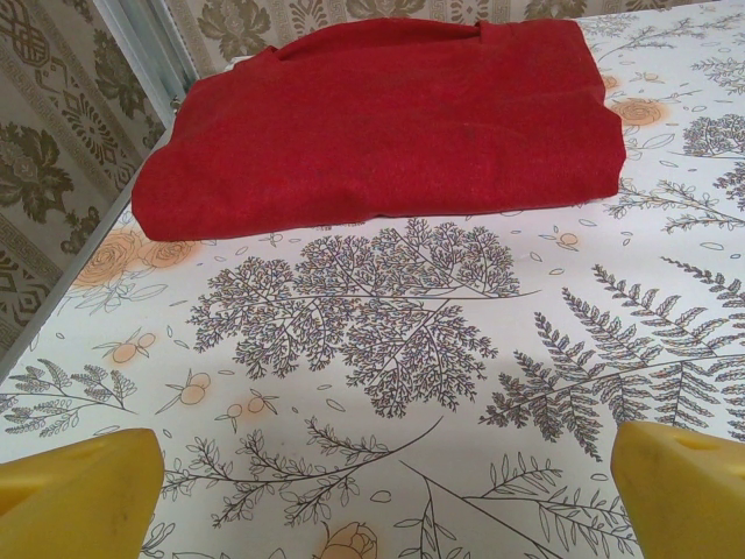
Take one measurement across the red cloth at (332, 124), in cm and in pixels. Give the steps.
True size ≈ 23.8 cm
Edge pixels: (170, 140), (603, 99)
Size in pixels = √((603 - 170)² + (140 - 99)²) = 435 px
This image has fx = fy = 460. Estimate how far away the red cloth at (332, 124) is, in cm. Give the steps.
Depth = focal length · true size / size in pixels = 460 · 23.8 / 435 = 25.2 cm
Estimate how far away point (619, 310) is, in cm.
18.4
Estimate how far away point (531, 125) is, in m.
0.219
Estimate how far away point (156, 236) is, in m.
0.246
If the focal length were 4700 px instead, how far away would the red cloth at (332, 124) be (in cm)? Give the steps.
Depth = focal length · true size / size in pixels = 4700 · 23.8 / 435 = 257.1 cm
